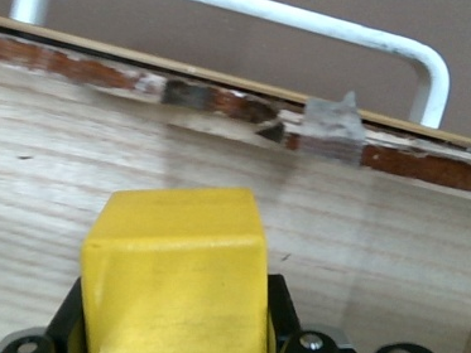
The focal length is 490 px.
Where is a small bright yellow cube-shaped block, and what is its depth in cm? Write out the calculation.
Pixel: (174, 276)
Endpoints: (83, 299), (267, 295)
Apparent size = sqrt((267 - 83)^2 + (299 - 295)^2) = 184 px
True size ≈ 4.9 cm
Depth = focal length * true size / apparent size = 490 * 4.9 / 184 = 13.0 cm
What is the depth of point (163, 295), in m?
0.13
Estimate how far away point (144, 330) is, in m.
0.13
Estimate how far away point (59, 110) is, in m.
0.21
